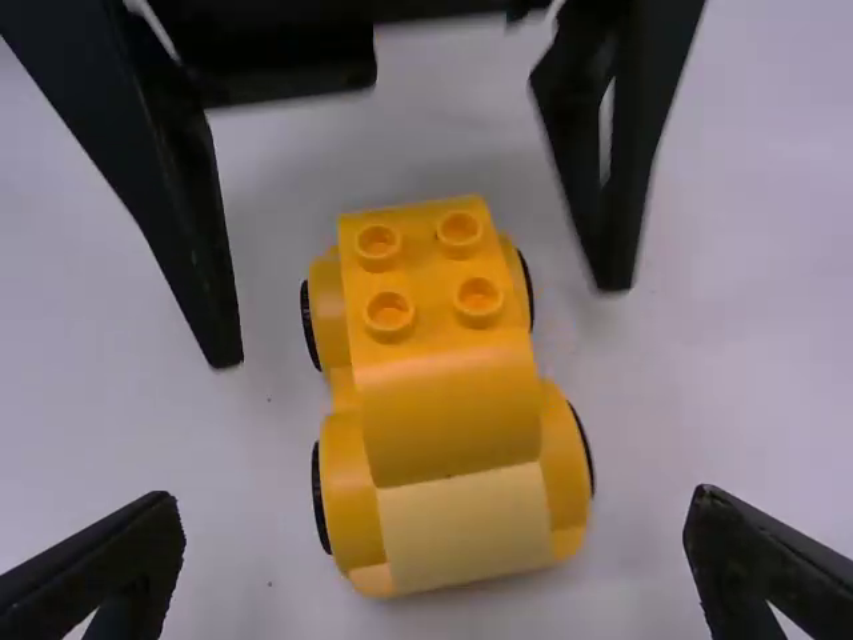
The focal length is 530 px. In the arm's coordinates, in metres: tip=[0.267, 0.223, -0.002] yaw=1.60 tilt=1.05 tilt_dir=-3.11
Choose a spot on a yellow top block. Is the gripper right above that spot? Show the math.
Yellow top block: at (447, 387)
Going straight down, the gripper lands at: (431, 519)
Error right in the picture ≈ 0.003 m
Error up in the picture ≈ 0.018 m
Picture right, in the arm's axes = (cos(yaw), sin(yaw)) = (cos(1.60), sin(1.60)) = (-0.029, 1.000)
Picture up, in the arm's axes = (-sin(yaw), cos(yaw)) = (-1.000, -0.029)
Move = error right × picture right + error up × picture up = 0.003 × (-0.029, 1.000) + 0.018 × (-1.000, -0.029) = (-0.018, 0.002) m
Goal = tip + move = (0.267, 0.223) + (-0.018, 0.002) = (0.249, 0.225) m
Distance to move = √((-0.018)² + 0.002²) = 0.018 m
Lined up (within 0.02 m)? 0.018 < 0.02, so yes
